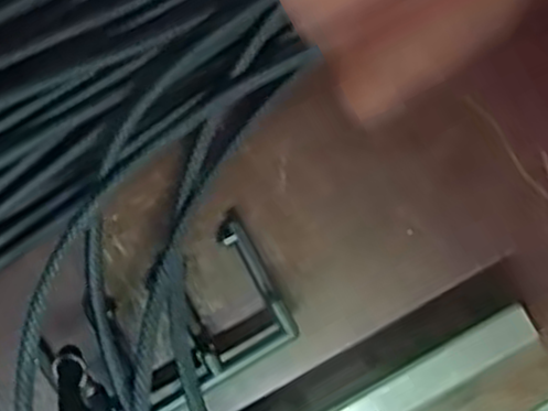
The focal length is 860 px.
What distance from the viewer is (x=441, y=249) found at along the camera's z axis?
9.63 inches

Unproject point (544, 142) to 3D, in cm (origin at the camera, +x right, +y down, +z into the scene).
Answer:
(7.5, -1.8, 24.7)

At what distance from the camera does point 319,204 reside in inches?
9.67

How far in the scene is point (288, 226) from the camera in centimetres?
24.4

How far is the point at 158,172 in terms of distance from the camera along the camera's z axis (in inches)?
9.59

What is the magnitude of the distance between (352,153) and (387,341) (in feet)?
0.174

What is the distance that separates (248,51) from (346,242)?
0.060m

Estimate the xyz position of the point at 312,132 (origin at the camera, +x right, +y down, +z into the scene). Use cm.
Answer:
(1.1, -2.1, 24.7)

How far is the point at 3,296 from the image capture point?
0.240 meters

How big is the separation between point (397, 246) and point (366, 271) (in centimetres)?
1.1

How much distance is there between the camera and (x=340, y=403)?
0.736 ft

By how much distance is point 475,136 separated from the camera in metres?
0.248

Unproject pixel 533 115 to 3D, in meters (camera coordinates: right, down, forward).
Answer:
(0.072, -0.026, 0.248)

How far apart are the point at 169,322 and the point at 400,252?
0.221 feet

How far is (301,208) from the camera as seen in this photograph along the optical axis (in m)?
0.245

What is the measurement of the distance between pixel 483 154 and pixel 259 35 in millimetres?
72

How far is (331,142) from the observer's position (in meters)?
0.248

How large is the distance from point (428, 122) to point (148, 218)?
0.084 m
